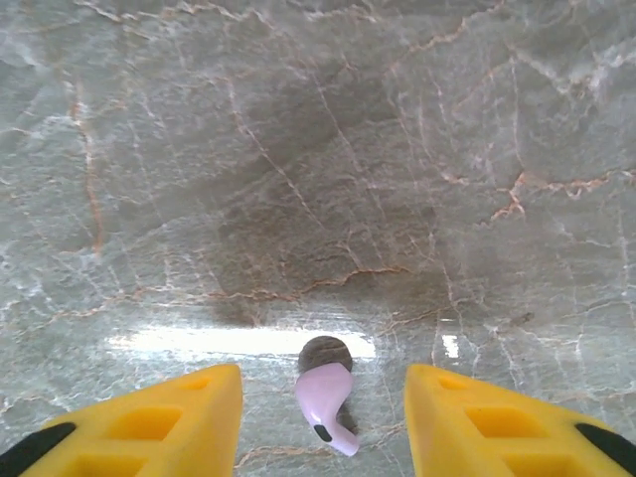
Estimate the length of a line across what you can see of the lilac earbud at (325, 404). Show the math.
Real size ≈ 2.3 cm
Endpoints: (322, 366), (329, 444)
Apparent size = sqrt((329 - 322)^2 + (444 - 366)^2) = 78 px
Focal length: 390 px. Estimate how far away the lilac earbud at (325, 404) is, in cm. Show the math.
Depth = focal length * real size / apparent size = 390 * 2.3 / 78 = 11.5 cm
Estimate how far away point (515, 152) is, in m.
0.09
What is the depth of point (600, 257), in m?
0.10
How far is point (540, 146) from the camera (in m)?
0.09
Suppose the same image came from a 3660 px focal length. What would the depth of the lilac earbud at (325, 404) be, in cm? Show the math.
Depth = focal length * real size / apparent size = 3660 * 2.3 / 78 = 107.9 cm
